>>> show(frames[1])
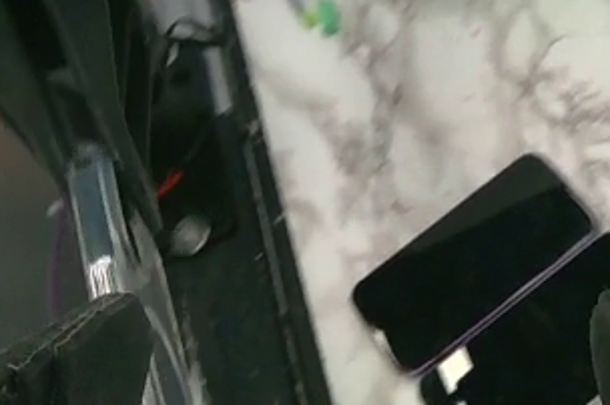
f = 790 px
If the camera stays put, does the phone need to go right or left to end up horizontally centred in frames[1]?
Left.
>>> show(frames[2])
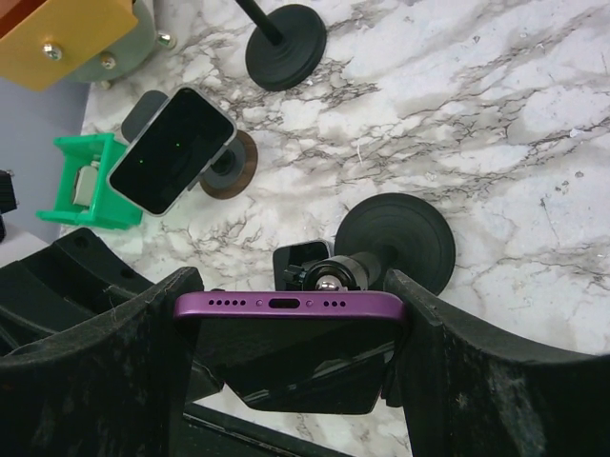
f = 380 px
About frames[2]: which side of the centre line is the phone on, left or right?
Left.
